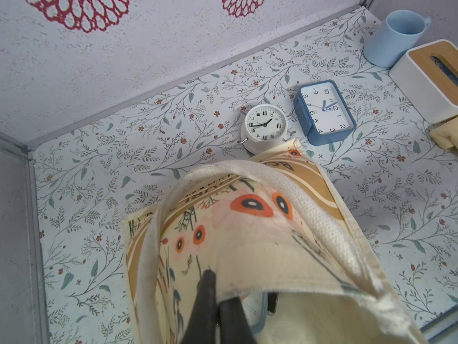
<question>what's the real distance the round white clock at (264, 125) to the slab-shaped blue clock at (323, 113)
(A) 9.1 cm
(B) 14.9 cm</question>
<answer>(B) 14.9 cm</answer>
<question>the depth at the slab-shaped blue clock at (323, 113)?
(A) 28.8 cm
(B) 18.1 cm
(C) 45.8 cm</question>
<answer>(C) 45.8 cm</answer>
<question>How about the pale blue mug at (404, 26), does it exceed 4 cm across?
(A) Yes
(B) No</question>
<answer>(A) Yes</answer>
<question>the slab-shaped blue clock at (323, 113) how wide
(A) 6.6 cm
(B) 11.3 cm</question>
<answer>(B) 11.3 cm</answer>
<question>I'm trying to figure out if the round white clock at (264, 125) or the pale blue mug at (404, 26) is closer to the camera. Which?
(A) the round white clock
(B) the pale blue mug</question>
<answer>(A) the round white clock</answer>
